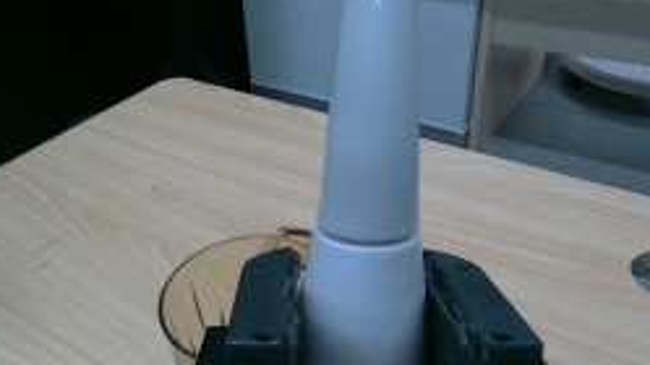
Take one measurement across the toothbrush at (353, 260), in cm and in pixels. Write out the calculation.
True span ≈ 1.8 cm
Edges: (310, 258), (422, 265)
Apparent span = √((422 - 310)² + (265 - 258)²) = 112 px
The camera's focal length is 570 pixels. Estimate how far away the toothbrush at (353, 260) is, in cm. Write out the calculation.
Depth = focal length · true span / apparent span = 570 · 1.8 / 112 = 9.2 cm
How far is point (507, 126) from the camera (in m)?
1.601
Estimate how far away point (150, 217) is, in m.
0.455
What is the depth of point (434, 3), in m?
1.334
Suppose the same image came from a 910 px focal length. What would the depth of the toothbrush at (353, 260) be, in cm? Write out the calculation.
Depth = focal length · true span / apparent span = 910 · 1.8 / 112 = 14.6 cm
